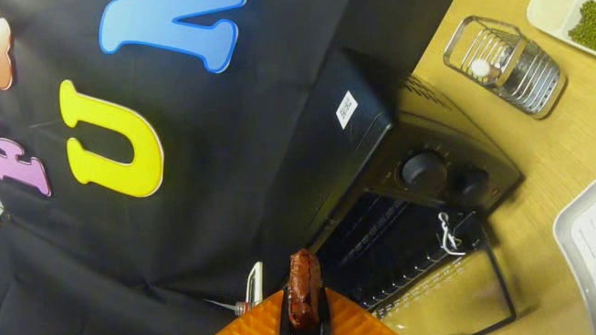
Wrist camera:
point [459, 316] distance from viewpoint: 0.266 m.
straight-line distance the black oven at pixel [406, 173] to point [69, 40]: 0.700 m.
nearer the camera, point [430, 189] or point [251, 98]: Point [430, 189].
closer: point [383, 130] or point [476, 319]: Point [383, 130].
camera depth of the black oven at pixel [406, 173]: 0.222 m.
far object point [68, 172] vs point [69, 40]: Point [68, 172].
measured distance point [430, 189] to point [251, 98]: 0.418 m.
